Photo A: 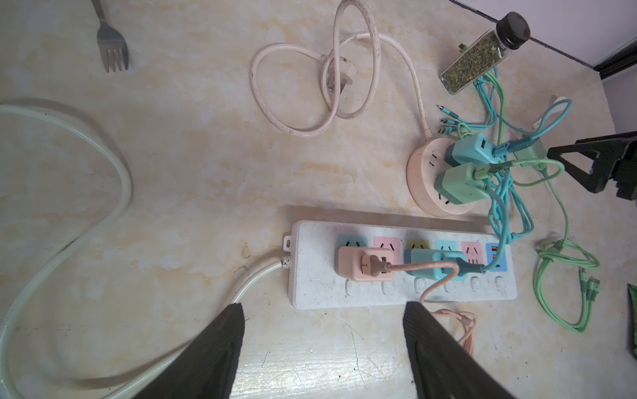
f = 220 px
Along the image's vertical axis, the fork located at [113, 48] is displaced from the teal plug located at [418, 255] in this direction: up.
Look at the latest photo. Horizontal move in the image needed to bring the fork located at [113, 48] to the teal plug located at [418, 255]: right.
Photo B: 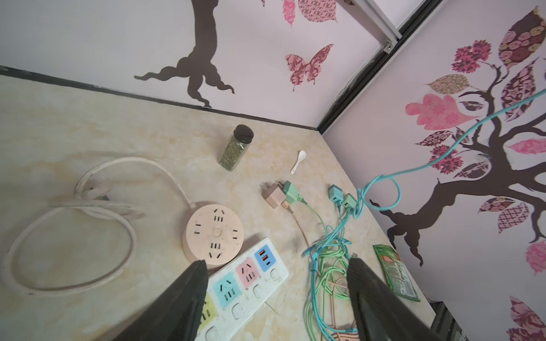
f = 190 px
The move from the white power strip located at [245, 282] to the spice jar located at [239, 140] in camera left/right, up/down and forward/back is 2.7 centimeters left, 22.5 centimeters up and 9.6 centimeters forward.
